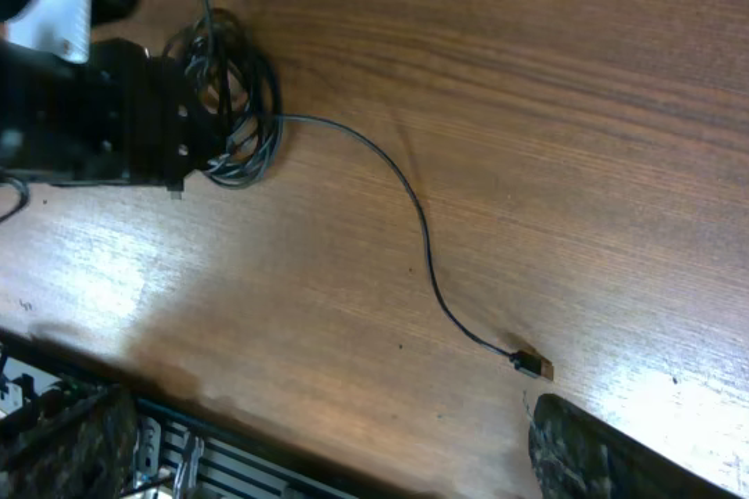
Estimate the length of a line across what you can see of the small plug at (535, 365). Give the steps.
Physical size ≈ 3.0 cm
Edges: (511, 360), (552, 369)
Size in pixels = √((552 - 511)² + (369 - 360)²) = 42 px
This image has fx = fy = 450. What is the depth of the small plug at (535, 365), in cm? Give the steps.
Depth = focal length · physical size / size in pixels = 450 · 3.0 / 42 = 32.1 cm
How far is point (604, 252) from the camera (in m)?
0.29
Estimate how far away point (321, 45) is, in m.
0.31
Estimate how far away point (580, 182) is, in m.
0.28
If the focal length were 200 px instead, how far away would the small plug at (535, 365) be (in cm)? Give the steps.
Depth = focal length · physical size / size in pixels = 200 · 3.0 / 42 = 14.3 cm
